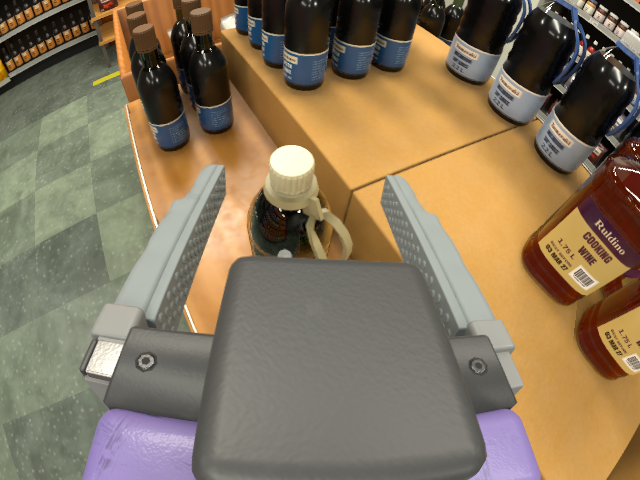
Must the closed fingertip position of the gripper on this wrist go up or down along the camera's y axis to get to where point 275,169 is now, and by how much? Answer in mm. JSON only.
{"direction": "up", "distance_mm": 27}

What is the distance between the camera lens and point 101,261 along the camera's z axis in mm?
1351

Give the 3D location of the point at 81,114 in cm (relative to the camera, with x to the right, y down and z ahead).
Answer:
(-174.8, -92.0, 186.5)

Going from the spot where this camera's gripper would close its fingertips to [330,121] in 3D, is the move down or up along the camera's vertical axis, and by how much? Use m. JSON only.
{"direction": "up", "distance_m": 0.163}

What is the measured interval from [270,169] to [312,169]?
0.112 ft

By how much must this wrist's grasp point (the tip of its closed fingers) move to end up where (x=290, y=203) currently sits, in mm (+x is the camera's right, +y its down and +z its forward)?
(-17, -2, 112)

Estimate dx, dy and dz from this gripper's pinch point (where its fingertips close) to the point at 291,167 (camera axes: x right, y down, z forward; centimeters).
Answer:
(-1.5, -2.9, 9.4)

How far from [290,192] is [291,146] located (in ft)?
0.130

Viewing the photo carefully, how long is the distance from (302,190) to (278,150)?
39 mm

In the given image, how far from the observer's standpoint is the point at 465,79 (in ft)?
2.036

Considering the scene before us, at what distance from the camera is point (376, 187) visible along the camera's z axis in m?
0.450

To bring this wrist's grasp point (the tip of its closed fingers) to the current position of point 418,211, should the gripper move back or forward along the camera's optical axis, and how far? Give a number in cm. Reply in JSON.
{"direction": "back", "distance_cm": 3.2}

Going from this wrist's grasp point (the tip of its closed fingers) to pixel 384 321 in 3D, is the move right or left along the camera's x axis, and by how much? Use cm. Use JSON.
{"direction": "right", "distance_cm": 1.6}

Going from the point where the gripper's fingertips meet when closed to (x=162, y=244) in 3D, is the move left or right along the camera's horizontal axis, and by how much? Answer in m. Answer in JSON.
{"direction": "left", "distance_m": 0.044}

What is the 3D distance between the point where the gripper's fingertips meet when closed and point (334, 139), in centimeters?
34.9

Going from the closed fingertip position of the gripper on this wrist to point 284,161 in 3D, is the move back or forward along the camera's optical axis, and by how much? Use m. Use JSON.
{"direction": "forward", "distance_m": 0.097}

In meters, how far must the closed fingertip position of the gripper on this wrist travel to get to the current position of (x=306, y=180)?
0.102

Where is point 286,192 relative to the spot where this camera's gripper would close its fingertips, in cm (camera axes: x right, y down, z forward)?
(-2.0, -1.1, 10.7)

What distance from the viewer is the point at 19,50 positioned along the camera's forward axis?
2073mm

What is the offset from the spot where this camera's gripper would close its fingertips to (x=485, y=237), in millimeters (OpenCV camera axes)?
(240, 25, 260)
